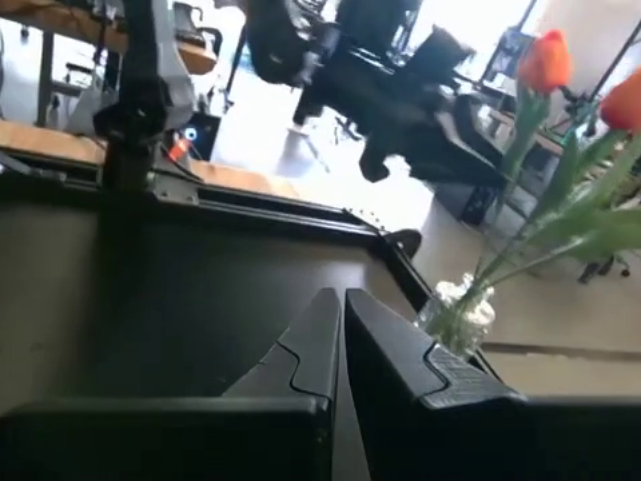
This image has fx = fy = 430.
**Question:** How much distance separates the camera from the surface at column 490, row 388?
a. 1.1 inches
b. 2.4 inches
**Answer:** b.

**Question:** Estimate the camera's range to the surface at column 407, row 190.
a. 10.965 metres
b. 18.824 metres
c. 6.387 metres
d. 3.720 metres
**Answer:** d.

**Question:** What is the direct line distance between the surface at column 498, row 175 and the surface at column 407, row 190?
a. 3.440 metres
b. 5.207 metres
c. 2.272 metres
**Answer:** a.

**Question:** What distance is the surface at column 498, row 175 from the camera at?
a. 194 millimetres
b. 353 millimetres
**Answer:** b.

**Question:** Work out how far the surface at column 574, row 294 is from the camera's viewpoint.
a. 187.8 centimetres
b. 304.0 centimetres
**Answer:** b.

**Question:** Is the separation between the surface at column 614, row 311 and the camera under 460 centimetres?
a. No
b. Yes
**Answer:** b.

